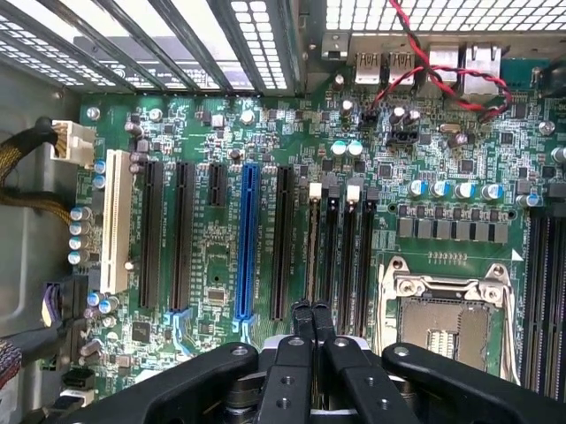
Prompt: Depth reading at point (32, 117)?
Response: It's about 19.6 cm away.

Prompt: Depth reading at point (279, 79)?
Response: It's about 18.2 cm away.

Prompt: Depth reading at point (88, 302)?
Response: It's about 21.4 cm away.

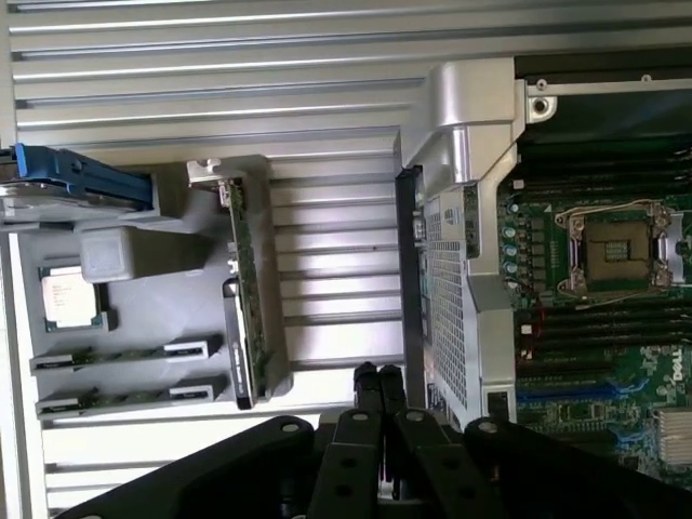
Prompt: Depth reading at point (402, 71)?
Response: It's about 36.2 cm away.

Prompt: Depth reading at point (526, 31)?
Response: It's about 35.9 cm away.

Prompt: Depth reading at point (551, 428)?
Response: It's about 35.8 cm away.

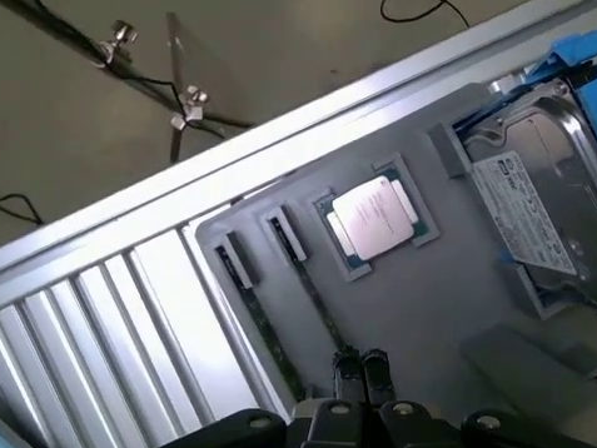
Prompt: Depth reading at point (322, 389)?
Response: It's about 31.0 cm away.

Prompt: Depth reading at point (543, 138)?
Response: It's about 18.1 cm away.

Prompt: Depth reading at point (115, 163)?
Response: It's about 118.5 cm away.

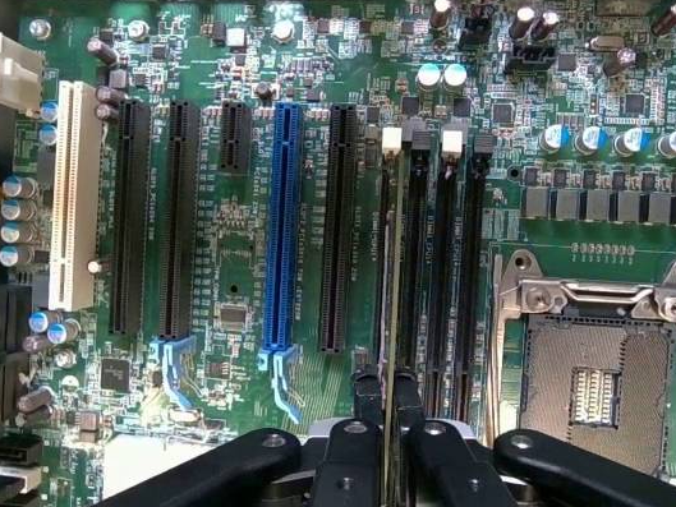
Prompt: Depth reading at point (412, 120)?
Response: It's about 18.1 cm away.

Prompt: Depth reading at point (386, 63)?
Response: It's about 18.7 cm away.

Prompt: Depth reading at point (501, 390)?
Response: It's about 18.3 cm away.

